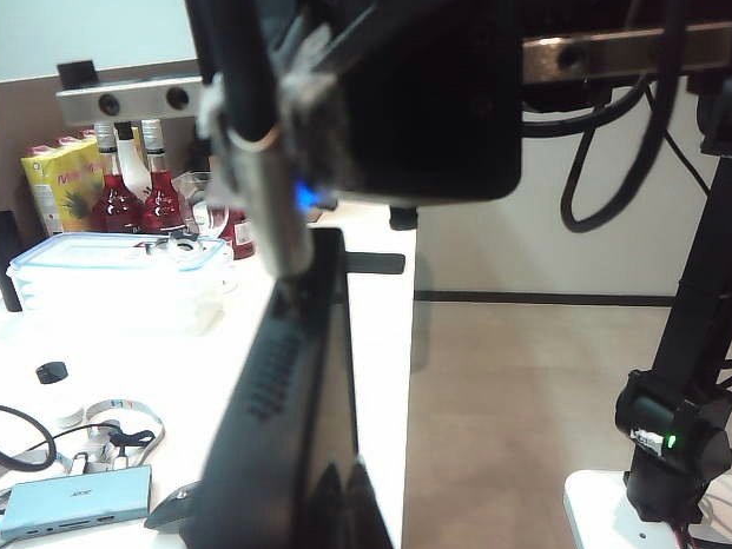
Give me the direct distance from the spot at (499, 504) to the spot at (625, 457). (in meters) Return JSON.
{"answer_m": 0.437}

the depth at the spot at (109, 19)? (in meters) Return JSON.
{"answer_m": 1.824}

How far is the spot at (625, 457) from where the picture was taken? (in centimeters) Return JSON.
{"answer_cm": 156.9}

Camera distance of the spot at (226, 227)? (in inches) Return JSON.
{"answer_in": 40.7}

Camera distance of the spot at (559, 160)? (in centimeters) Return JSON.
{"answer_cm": 211.7}

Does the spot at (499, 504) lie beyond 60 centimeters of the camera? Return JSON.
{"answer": true}

